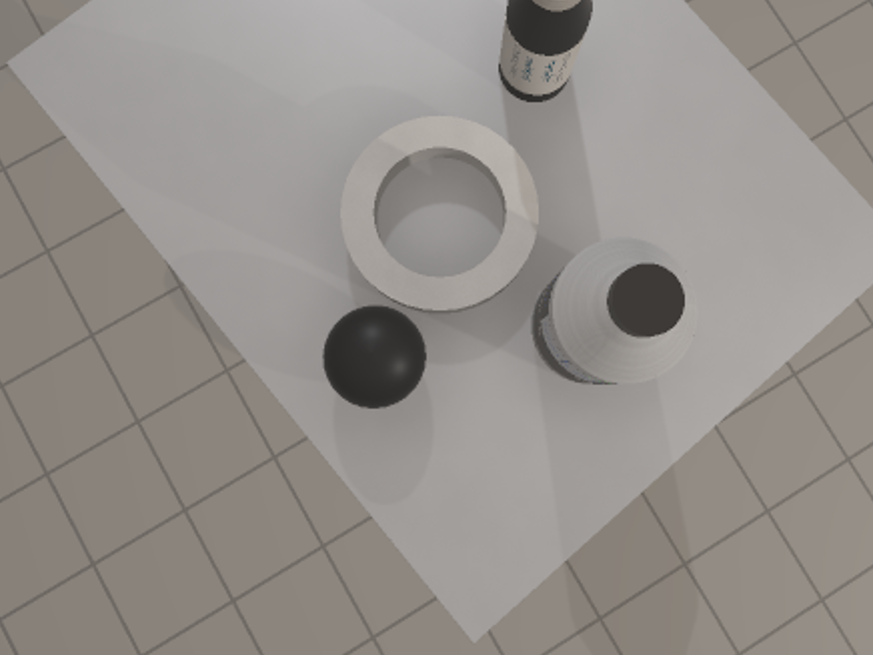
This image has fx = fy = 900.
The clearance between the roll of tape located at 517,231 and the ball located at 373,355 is 0.5 centimetres.
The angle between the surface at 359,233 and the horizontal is 0 deg.
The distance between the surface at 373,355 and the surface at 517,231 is 11.1 centimetres.
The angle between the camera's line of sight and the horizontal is 86 deg.
